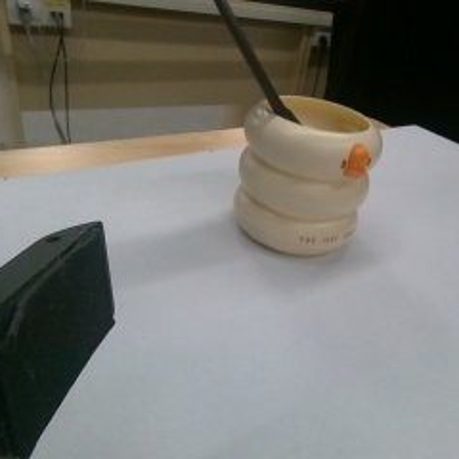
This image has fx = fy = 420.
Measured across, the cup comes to four inches.
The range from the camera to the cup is eleven inches.
